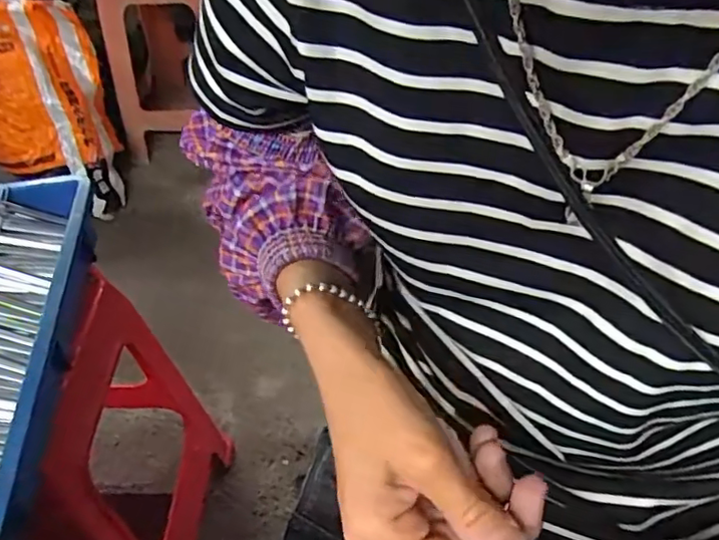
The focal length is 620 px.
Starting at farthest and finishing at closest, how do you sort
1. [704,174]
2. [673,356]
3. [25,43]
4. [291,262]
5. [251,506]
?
[25,43], [251,506], [291,262], [673,356], [704,174]

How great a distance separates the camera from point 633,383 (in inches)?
10.75

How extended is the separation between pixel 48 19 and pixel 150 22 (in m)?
0.381

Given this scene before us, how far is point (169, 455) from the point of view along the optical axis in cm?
105.8

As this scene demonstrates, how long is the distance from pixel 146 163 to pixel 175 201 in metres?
0.121

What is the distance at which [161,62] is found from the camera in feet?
5.411

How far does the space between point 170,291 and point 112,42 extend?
1.890ft

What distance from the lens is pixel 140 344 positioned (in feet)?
2.347

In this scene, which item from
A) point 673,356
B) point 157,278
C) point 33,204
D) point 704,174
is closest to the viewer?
point 704,174

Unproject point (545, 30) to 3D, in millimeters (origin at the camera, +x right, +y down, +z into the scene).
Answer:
(61, -79, 214)

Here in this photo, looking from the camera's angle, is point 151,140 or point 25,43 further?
point 151,140

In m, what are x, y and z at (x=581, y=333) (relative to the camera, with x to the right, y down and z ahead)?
(0.097, 0.028, 0.281)

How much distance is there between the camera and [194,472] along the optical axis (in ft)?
2.772

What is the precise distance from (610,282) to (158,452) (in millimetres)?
962

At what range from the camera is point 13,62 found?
1273mm

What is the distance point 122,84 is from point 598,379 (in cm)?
142.2

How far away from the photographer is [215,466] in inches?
37.25

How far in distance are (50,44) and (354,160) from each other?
127.7cm

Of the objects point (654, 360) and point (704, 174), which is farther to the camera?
point (654, 360)

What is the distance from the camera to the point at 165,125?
5.253 feet

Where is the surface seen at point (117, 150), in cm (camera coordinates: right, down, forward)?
(-56.6, -28.0, 142.4)

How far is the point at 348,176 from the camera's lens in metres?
0.306

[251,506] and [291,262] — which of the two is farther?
[251,506]
